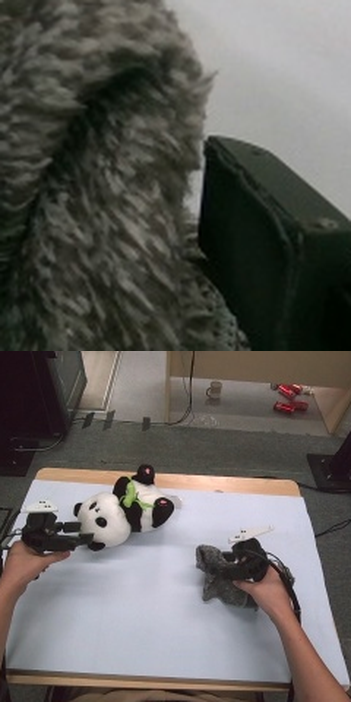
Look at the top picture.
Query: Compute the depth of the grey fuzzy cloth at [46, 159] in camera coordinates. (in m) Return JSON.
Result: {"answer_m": 0.084}
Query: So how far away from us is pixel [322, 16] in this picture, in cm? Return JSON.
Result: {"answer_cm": 18.0}
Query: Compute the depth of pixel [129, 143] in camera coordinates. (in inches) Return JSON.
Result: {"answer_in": 3.3}
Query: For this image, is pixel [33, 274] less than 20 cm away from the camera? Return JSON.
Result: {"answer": true}
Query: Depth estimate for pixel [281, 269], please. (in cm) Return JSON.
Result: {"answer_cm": 7.7}
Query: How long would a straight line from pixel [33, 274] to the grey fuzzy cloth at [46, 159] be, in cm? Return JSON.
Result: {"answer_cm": 1.8}
